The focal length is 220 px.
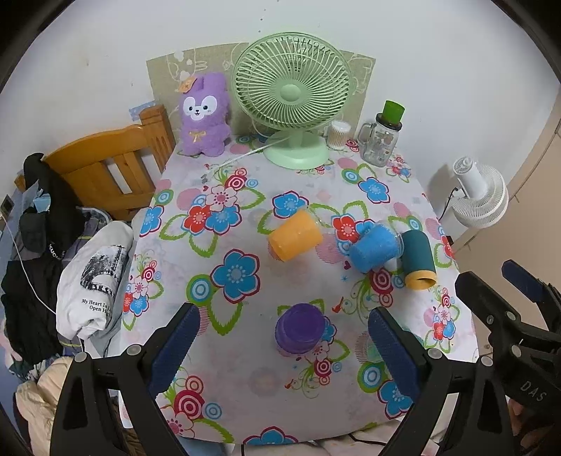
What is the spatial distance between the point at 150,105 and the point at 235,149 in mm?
304

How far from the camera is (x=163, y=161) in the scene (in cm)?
56.4

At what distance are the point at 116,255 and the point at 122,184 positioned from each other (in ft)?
1.133

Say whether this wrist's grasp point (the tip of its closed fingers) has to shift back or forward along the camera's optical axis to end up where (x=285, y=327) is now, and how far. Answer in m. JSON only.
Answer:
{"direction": "forward", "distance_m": 0.112}

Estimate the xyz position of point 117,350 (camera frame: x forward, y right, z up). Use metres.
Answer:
(0.384, -0.427, -0.273)

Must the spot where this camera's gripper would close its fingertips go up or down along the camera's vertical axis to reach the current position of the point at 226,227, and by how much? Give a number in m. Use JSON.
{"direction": "up", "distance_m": 0.069}

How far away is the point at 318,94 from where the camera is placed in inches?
11.85

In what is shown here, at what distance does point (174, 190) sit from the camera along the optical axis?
1.486 feet

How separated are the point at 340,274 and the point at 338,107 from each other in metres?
0.319

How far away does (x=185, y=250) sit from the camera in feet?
1.238

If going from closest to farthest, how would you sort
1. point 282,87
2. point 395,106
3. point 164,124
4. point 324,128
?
point 282,87 < point 395,106 < point 164,124 < point 324,128

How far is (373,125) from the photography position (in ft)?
1.533

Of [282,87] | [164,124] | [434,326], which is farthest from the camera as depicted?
[164,124]

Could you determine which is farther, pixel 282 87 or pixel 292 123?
pixel 292 123

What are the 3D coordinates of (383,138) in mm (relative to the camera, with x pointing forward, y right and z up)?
(465, 261, 274)

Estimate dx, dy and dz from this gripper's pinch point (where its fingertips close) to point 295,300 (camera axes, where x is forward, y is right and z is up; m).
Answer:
(0.212, 0.021, -0.056)

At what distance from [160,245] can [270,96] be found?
349 mm

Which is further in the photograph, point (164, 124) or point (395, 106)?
point (164, 124)

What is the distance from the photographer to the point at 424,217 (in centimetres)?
45.8

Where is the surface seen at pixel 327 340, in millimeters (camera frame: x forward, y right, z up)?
(310, 71, -151)

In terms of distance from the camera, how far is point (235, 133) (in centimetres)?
58.0

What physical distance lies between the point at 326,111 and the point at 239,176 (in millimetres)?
248

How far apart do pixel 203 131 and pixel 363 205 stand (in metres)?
0.423

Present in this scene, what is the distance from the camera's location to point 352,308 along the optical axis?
0.339 meters

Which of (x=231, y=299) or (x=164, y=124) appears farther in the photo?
(x=164, y=124)

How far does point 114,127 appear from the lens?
0.449 meters

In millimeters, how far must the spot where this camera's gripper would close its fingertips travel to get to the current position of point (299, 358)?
216
